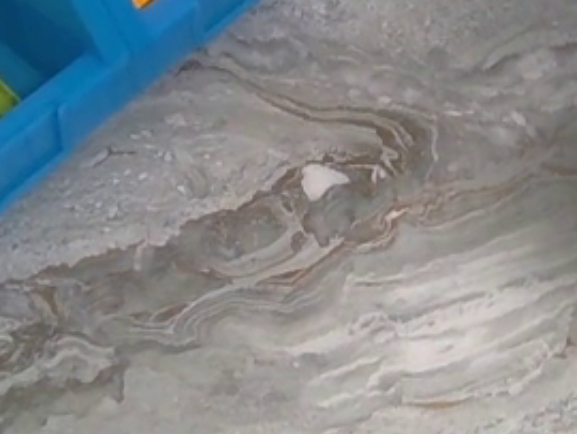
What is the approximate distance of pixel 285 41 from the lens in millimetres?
431

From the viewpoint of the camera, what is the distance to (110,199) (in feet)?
1.248

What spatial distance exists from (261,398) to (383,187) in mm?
115

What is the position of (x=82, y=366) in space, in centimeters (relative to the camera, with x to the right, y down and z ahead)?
(-8.5, 6.1, 34.2)

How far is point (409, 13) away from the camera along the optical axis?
446 millimetres

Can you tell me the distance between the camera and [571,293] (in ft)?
1.228

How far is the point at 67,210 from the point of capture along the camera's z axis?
37.6cm

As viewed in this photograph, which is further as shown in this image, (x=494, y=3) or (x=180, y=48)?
(x=494, y=3)

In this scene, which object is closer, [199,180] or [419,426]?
[419,426]

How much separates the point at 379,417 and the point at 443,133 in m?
0.143

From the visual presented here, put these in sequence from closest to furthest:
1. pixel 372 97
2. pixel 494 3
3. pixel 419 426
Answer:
pixel 419 426 → pixel 372 97 → pixel 494 3

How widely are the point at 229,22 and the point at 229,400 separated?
0.594ft

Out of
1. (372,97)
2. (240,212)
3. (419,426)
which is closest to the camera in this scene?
(419,426)

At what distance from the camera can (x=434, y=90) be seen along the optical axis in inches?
16.62

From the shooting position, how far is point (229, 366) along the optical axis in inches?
13.69

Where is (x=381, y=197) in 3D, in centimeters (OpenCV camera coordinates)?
(4.2, -0.9, 39.1)

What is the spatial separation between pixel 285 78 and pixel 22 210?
14.4 centimetres

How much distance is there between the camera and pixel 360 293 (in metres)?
0.367

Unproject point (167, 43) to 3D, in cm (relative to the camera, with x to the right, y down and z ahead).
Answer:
(-5.5, -7.8, 37.3)

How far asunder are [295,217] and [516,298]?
10.1 cm

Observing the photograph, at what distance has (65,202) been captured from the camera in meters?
0.378

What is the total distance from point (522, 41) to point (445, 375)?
18.8 centimetres
